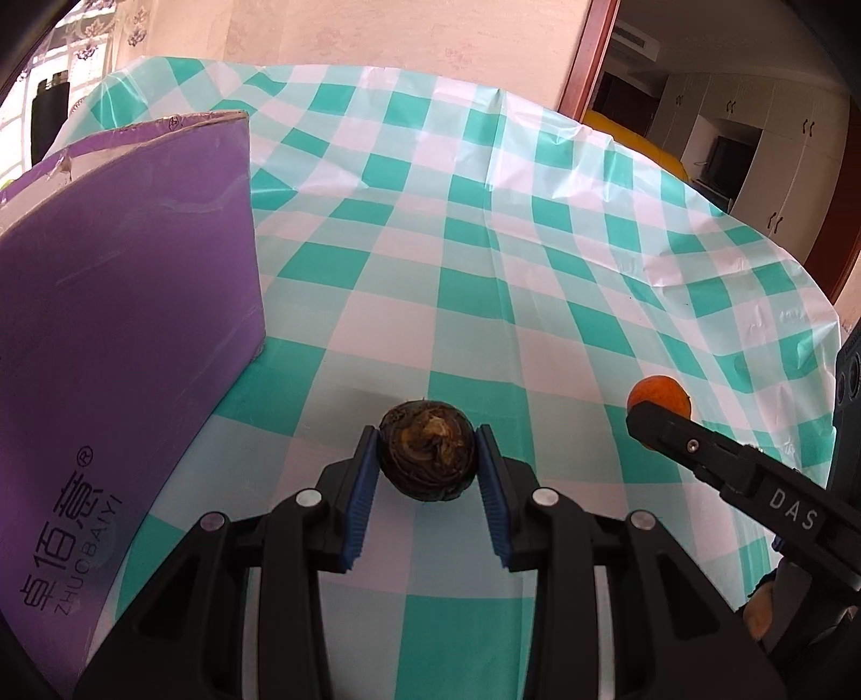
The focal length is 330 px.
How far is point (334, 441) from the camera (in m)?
0.140
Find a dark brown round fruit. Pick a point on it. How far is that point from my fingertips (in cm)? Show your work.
Where the fingertips would meet: at (428, 441), depth ≈ 13.1 cm
Dark brown round fruit: at (425, 448), depth ≈ 10.7 cm
Forward = object depth - fingertip depth = 10.7 - 13.1 = -2.4 cm
Right of the fingertips ≈ -0.1 cm
Down from the fingertips ≈ -0.4 cm
Straight-line distance = sqrt(forward^2 + right^2 + down^2) = sqrt((-2.4)^2 + (-0.1)^2 + (-0.4)^2) = 2.4 cm
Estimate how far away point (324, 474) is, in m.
0.091
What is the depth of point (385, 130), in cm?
38.5
